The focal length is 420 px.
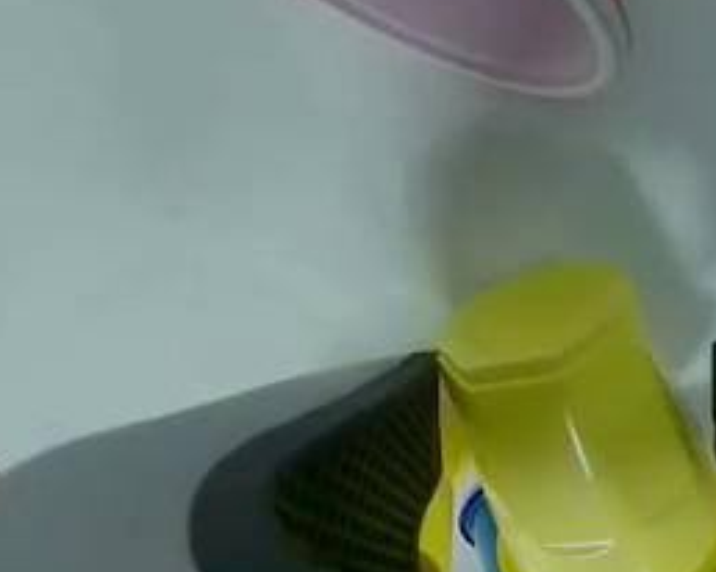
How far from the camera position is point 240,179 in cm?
11.9

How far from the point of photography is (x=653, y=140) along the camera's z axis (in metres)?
0.090

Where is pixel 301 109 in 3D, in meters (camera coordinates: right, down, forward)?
(-0.016, -0.043, 0.106)

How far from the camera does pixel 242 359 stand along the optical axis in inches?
5.85

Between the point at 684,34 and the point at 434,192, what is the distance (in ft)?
0.274

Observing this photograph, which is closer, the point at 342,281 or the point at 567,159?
the point at 567,159

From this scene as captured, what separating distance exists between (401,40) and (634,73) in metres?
0.063

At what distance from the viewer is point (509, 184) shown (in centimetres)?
10.5

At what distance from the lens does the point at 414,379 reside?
0.366ft

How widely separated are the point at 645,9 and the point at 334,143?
0.091 m

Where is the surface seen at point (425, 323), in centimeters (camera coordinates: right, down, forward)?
(1.9, 1.1, 12.9)

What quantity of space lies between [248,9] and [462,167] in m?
0.068

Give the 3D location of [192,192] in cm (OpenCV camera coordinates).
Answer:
(-4.6, -2.3, 12.4)

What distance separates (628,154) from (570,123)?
20mm

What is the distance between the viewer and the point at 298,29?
0.097 m

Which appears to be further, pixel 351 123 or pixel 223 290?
pixel 223 290

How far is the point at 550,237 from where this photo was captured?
0.359 feet

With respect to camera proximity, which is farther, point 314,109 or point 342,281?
point 342,281

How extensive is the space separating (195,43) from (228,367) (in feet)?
0.316

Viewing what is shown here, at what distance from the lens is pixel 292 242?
124 millimetres

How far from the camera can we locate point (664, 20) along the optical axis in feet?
0.241
